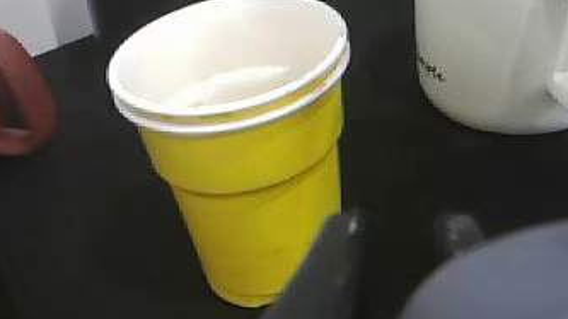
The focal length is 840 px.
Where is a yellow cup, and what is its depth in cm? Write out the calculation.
Position in the image: (237, 149)
Opposite edges: (168, 185), (342, 93)
Apparent size = √((342 − 168)² + (185 − 93)²) = 197 px
Real size ≈ 5.8 cm
Depth = focal length × real size ÷ apparent size = 840 × 5.8 ÷ 197 = 24.7 cm
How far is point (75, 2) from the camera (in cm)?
45.8
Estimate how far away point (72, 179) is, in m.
0.34
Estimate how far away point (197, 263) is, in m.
0.29
